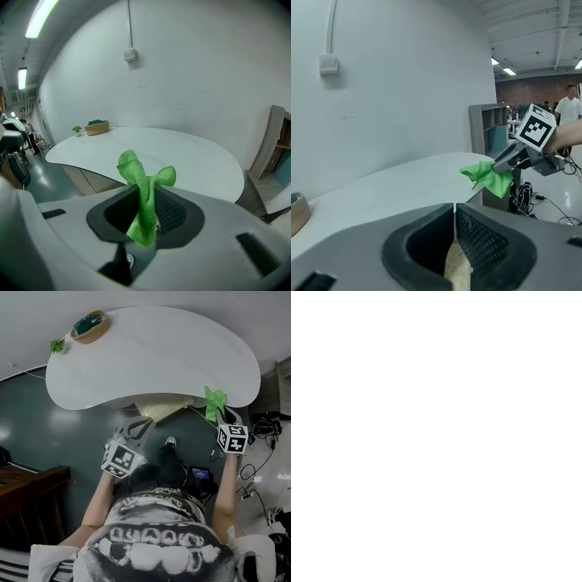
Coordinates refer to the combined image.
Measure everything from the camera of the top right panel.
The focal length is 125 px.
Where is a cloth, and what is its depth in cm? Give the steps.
Location: (489, 177)
Edge pixels: (482, 187), (490, 161)
Apparent size = sqrt((490 - 482)^2 + (187 - 161)^2) = 27 px
True size: about 7.8 cm
Distance = focal length * true size / apparent size = 125 * 7.8 / 27 = 36.1 cm
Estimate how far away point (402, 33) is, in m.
0.662
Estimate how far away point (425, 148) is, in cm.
90.0
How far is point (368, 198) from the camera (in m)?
0.405
